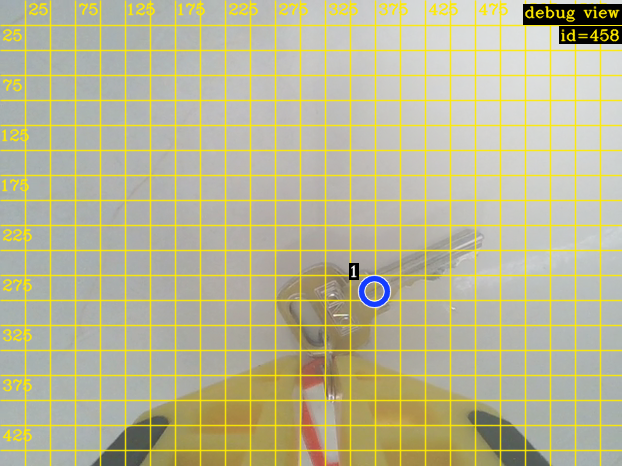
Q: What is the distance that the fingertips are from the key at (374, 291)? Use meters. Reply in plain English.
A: The gap from the gripper tips to the key at (374, 291) is around 0.025 m.
